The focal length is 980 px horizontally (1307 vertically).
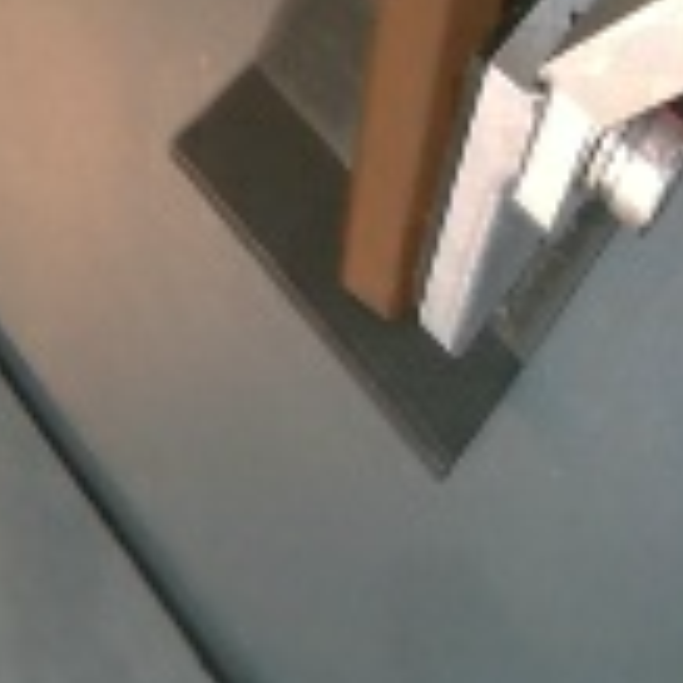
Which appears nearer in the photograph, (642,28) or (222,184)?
(642,28)

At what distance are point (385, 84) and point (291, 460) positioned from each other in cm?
13.7

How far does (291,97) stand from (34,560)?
0.558 feet

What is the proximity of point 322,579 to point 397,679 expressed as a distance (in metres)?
0.036

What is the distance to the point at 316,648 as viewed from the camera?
0.371 metres

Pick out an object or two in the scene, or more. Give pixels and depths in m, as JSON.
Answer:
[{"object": "slender brown hexagonal peg", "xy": [422, 103], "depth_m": 0.255}]

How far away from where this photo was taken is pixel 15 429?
39.2cm

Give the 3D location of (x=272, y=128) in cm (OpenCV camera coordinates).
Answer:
(-2.4, -5.5, 33.2)

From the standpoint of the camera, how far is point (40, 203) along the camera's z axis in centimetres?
39.0

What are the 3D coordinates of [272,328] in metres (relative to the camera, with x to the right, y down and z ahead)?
(-0.026, -0.004, 0.359)

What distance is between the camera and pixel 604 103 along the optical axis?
0.341 feet

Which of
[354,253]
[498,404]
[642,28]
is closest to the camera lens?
[642,28]

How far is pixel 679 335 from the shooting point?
0.310 metres

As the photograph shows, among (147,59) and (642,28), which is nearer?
(642,28)

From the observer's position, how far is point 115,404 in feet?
1.278

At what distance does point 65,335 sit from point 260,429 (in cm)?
9.1

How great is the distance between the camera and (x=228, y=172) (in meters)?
0.322

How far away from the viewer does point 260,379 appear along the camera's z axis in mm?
364
